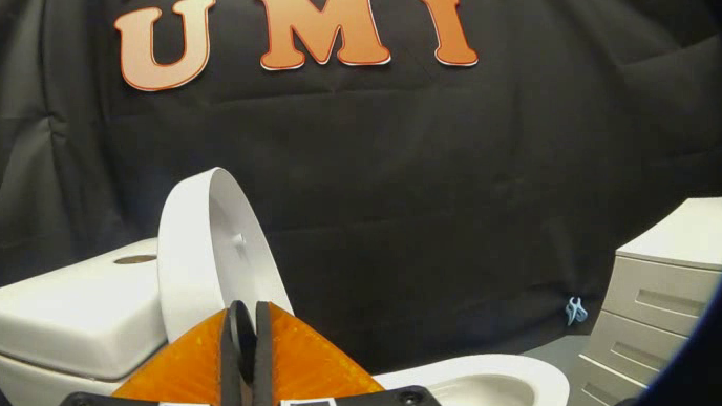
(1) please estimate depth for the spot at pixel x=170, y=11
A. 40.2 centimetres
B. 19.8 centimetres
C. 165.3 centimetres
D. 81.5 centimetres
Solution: D. 81.5 centimetres
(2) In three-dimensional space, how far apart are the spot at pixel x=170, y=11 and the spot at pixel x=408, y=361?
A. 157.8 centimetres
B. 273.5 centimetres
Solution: A. 157.8 centimetres
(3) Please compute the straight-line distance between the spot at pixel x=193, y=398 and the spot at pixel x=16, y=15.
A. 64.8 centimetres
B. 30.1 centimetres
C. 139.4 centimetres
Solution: C. 139.4 centimetres
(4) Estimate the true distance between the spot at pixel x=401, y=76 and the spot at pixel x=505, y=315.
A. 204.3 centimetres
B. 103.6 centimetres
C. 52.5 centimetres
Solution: B. 103.6 centimetres
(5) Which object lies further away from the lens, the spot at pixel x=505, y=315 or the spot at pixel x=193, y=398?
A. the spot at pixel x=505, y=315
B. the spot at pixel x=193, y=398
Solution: A. the spot at pixel x=505, y=315
